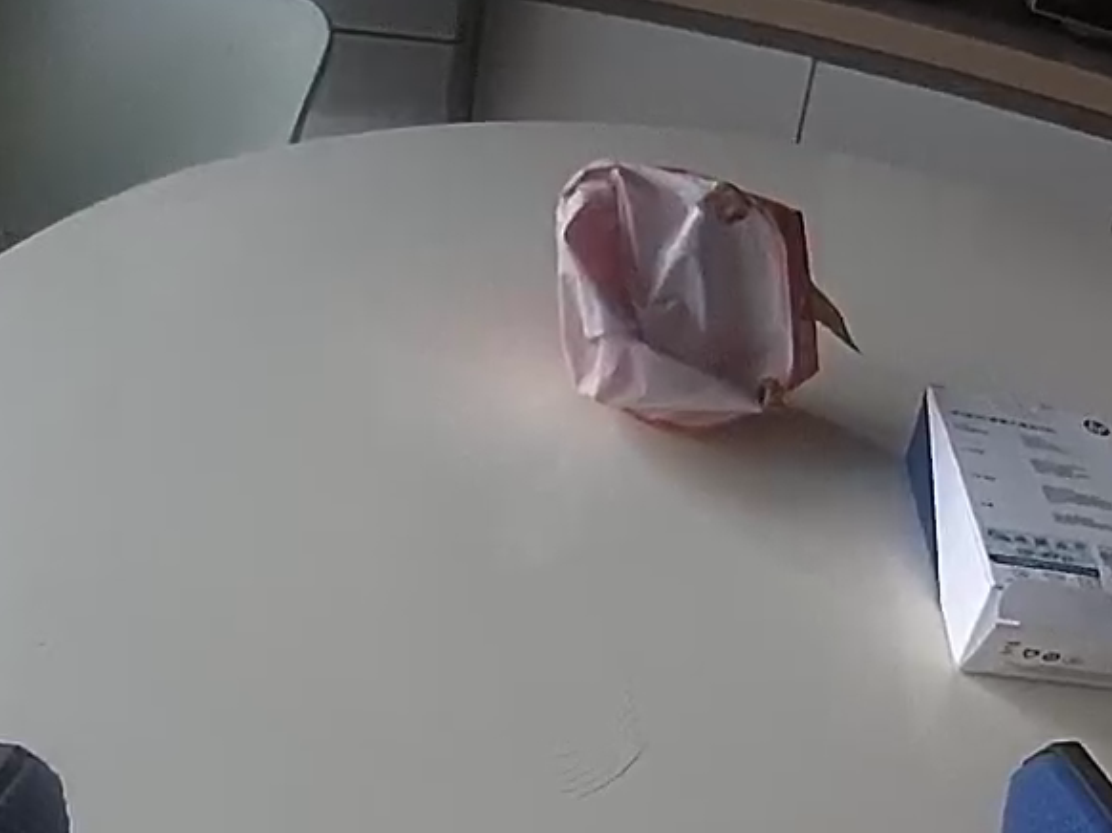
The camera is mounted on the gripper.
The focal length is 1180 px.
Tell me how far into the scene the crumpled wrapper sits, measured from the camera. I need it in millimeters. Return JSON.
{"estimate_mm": 380}
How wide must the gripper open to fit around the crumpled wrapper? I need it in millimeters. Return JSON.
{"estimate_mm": 90}
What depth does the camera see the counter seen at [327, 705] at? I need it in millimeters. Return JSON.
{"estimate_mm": 274}
